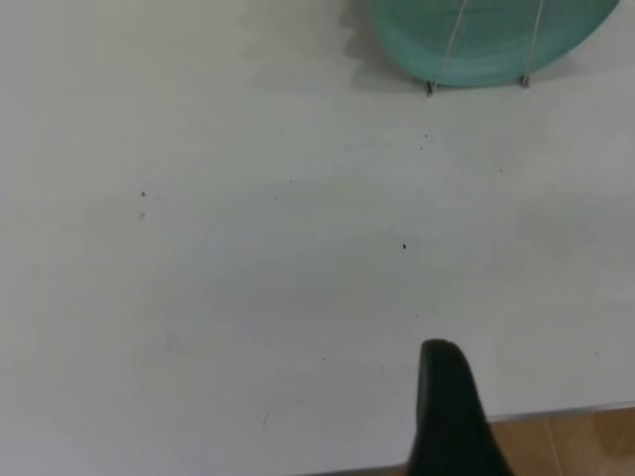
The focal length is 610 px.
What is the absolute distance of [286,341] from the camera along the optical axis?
438mm

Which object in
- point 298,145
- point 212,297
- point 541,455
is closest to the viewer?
point 541,455

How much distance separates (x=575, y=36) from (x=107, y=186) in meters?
0.399

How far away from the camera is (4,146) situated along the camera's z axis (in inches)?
20.58

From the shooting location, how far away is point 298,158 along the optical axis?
510 millimetres

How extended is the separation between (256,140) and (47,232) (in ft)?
0.600

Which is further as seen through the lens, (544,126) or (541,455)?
(544,126)

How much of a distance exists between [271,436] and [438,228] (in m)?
0.200

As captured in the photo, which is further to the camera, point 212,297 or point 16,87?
point 16,87

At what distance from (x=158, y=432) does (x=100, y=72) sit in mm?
331

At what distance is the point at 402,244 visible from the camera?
470 mm

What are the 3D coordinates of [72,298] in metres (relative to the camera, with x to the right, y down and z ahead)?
(-0.188, 0.040, 0.458)

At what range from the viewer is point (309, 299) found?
1.481 ft

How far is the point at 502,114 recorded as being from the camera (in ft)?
1.717

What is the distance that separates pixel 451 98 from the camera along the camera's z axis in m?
0.533

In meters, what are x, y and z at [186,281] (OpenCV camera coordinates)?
(-0.105, 0.027, 0.462)

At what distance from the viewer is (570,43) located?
0.499m

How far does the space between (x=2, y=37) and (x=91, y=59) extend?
95 millimetres

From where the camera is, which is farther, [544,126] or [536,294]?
[544,126]

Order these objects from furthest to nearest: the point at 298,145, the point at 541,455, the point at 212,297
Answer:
the point at 298,145
the point at 212,297
the point at 541,455

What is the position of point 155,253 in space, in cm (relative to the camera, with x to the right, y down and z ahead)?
(-13.1, 0.6, 47.3)

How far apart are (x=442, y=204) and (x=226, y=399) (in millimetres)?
222

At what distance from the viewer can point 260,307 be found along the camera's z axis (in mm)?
450
